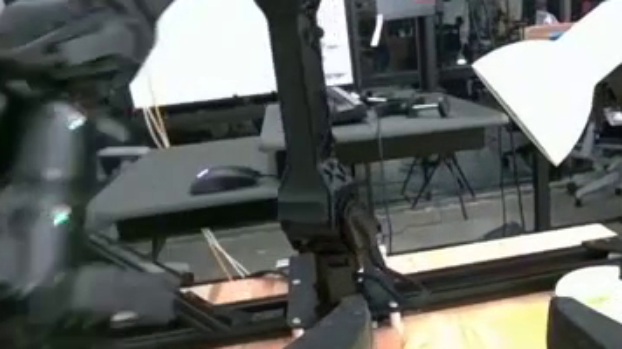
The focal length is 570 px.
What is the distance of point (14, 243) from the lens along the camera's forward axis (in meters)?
0.303

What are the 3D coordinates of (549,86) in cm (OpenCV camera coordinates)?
(21.7, -8.2, 49.7)

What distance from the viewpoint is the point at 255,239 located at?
3106 mm

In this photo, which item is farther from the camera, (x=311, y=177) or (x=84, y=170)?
(x=311, y=177)

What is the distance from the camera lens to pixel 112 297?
282 millimetres

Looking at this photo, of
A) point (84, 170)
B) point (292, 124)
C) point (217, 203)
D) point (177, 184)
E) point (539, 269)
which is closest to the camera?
point (84, 170)

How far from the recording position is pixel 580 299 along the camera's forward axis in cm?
53.7

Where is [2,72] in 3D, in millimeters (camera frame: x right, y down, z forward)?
(-160, -53, 337)

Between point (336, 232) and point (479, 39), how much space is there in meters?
3.091

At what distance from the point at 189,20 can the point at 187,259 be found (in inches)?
47.36

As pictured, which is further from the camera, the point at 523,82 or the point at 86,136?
the point at 523,82

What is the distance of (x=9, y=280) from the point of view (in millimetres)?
294

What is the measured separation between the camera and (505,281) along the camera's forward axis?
64.3 cm

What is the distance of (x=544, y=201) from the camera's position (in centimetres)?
260.1

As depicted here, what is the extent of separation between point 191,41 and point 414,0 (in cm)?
203.3

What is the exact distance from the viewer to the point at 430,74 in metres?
1.449

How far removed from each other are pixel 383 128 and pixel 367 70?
87.56 inches

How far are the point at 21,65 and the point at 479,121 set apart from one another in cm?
83.1

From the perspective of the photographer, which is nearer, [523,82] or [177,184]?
[523,82]

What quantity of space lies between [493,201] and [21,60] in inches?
129.69

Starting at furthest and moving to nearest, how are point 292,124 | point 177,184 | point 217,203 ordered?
point 177,184 → point 217,203 → point 292,124

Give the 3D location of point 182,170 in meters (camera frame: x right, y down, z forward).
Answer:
(-0.264, -0.007, 1.275)

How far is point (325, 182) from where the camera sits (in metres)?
0.591
